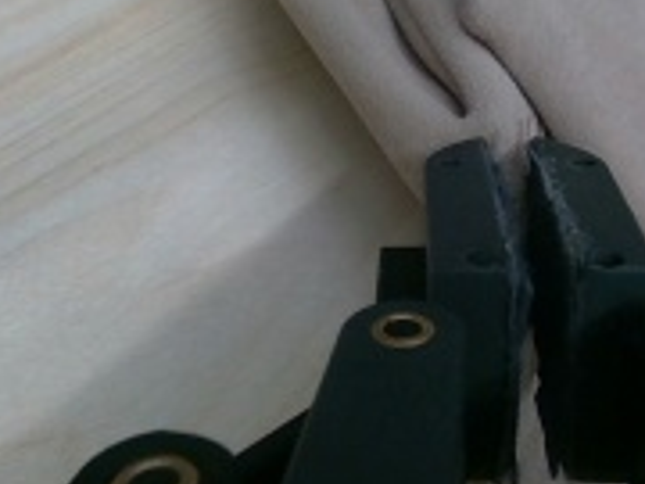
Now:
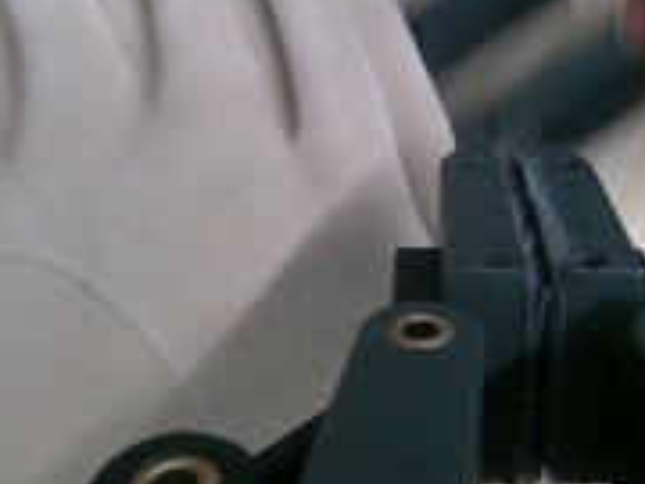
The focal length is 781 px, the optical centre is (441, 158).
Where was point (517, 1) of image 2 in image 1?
moved
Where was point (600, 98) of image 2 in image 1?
moved
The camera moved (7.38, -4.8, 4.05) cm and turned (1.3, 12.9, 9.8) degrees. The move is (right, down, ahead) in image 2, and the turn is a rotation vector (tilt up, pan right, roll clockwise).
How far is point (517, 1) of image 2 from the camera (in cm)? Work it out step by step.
Match in image 1: it moved, so can't triangulate
Estimated depth ≈ 16.0 cm
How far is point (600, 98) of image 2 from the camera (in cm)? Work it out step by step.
Match in image 1: it moved, so can't triangulate
Estimated depth ≈ 14.4 cm
